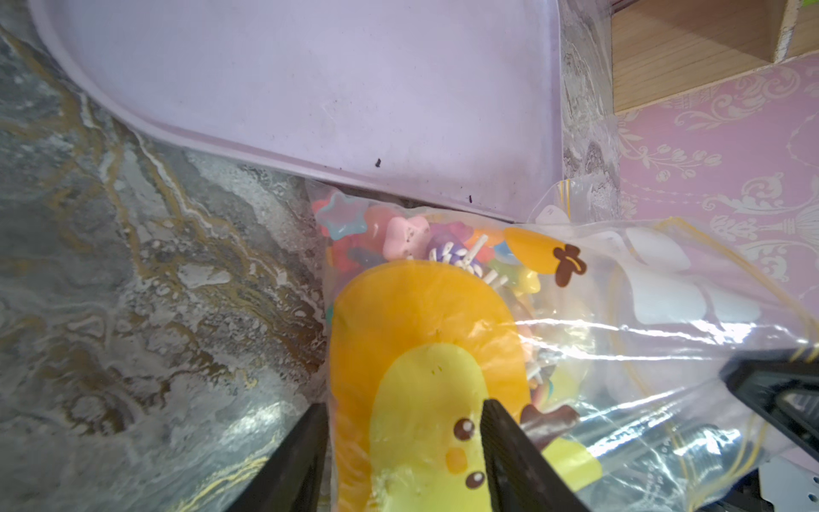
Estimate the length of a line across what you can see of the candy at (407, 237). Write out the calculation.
Actual size ~ 1.7 cm
Edge pixels: (385, 238), (431, 237)
Size in the image = sqrt((431 - 385)**2 + (238 - 237)**2) = 46 px
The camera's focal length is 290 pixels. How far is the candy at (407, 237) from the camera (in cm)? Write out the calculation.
Depth = focal length * actual size / size in the image = 290 * 1.7 / 46 = 10.7 cm
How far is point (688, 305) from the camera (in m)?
0.127
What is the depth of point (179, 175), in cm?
10.2
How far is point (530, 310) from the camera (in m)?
0.107
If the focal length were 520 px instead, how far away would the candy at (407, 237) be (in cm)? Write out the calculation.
Depth = focal length * actual size / size in the image = 520 * 1.7 / 46 = 19.2 cm
